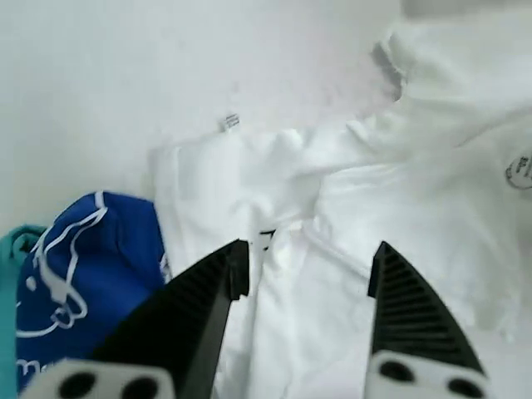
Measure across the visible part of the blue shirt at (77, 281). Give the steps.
Physical size ≈ 14.6 cm
Opposite edges: (16, 340), (154, 208)
Size in pixels = √((154 - 16)² + (340 - 208)²) = 191 px
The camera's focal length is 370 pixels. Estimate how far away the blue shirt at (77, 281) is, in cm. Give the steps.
Distance from the camera = focal length × physical size / size in pixels = 370 × 14.6 / 191 = 28.3 cm
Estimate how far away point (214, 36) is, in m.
0.270
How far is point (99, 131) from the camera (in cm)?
29.4
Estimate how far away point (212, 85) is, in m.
0.274
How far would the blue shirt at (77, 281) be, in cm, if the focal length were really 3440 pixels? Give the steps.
Distance from the camera = focal length × physical size / size in pixels = 3440 × 14.6 / 191 = 263.0 cm
